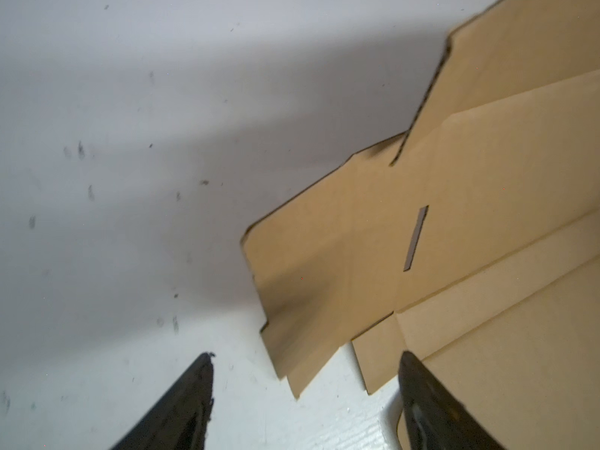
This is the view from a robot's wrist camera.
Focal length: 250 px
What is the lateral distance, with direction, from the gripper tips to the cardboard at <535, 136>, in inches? 4.7 in to the right
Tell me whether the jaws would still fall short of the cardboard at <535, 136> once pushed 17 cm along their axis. no
